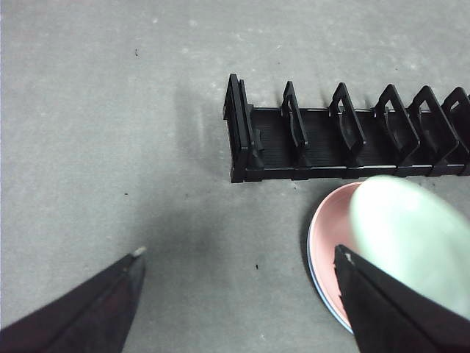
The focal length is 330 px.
Teleop check — nudging the hand 10 centimetres forward, would it still be short of the green plate at (411, 236)?
=> Yes
how far ahead along the gripper direction is the rack at (345, 140)
In centimetres, please.
=> 34.9
Should the TCP slide left or right to align with the green plate at (411, 236)?
=> right
From the tips of the fingers, how far is it to the pink plate at (330, 228)? In centimetres, please.
=> 31.0
